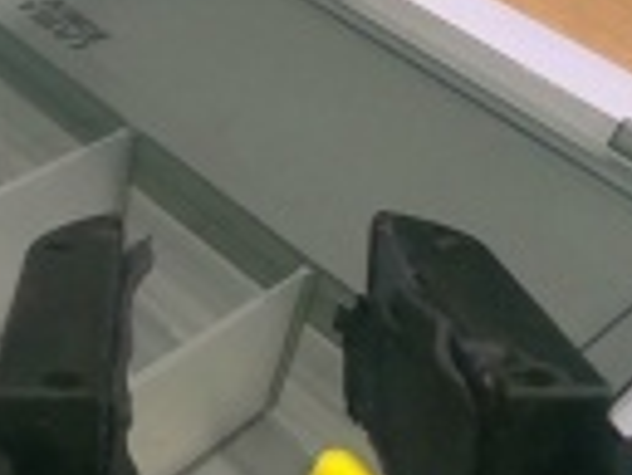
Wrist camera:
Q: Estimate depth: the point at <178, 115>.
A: 27.4 cm
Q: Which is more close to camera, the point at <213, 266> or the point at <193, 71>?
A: the point at <213, 266>
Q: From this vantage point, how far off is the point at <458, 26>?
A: 32.9 cm
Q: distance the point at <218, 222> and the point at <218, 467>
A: 4.7 cm
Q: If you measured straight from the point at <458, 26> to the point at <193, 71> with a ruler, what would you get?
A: 8.7 cm
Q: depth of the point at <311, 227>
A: 25.8 cm
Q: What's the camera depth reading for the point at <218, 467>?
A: 20.6 cm
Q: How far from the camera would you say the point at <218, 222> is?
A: 20.6 cm
